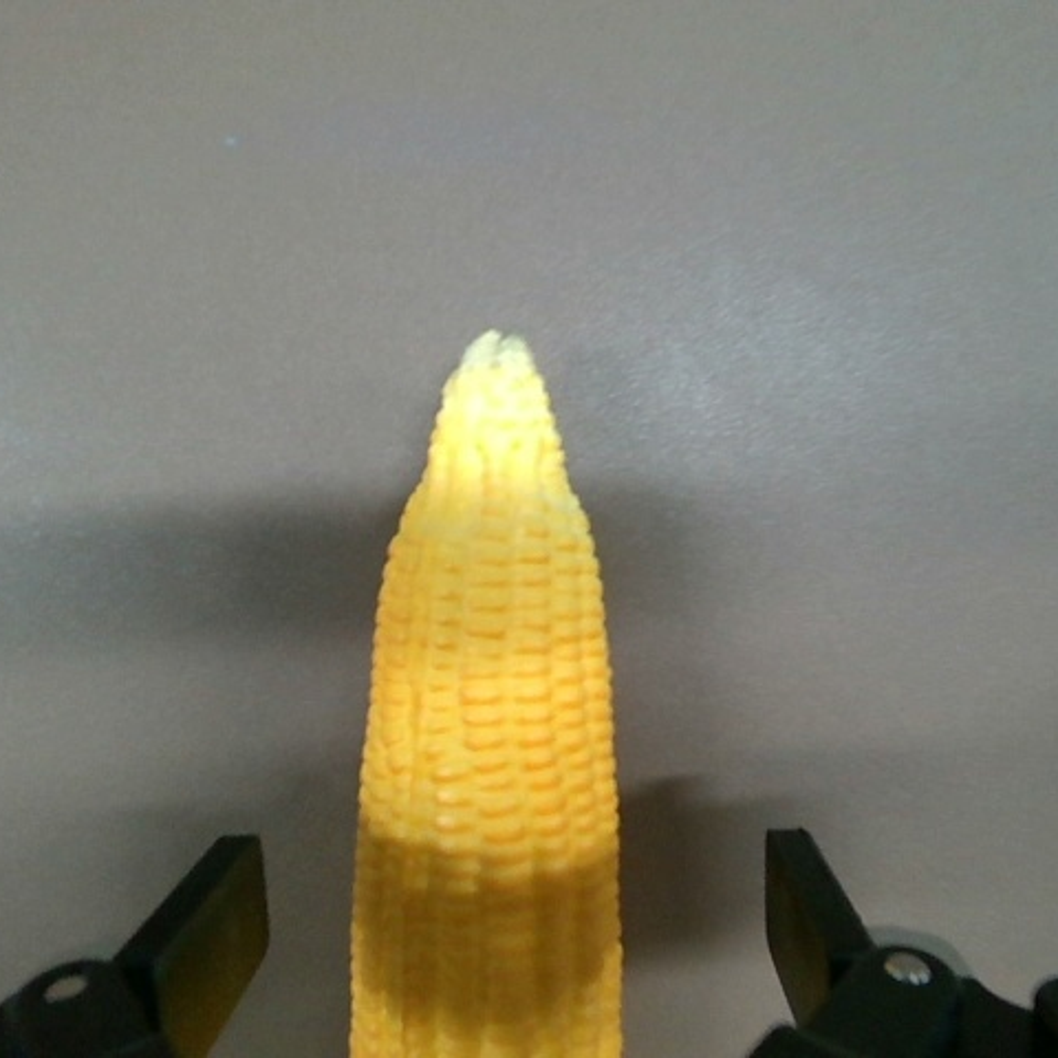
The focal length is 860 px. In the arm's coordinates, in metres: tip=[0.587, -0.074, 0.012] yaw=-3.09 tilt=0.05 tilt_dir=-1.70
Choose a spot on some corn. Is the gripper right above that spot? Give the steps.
Corn: pixel (488, 948)
Where the gripper would land: (518, 842)
Offset right in the image ≈ -0.003 m
Offset up in the image ≈ -0.003 m
Image right, in the arm's axes = (cos(yaw), sin(yaw)) = (cos(-3.09), sin(-3.09)) = (-0.999, -0.052)
Image up, in the arm's axes = (-sin(yaw), cos(yaw)) = (0.052, -0.999)
Move = offset right * image right + offset up * image up = -0.003 * (-0.999, -0.052) + (-0.003) * (0.052, -0.999) = (0.003, 0.003) m
Goal = tip + move = (0.587, -0.074) + (0.003, 0.003) = (0.590, -0.071) m
Length of the move = sqrt(0.003^2 + 0.003^2) = 0.004 m
Lined up (within 0.02 m)? 0.004 < 0.02, so yes
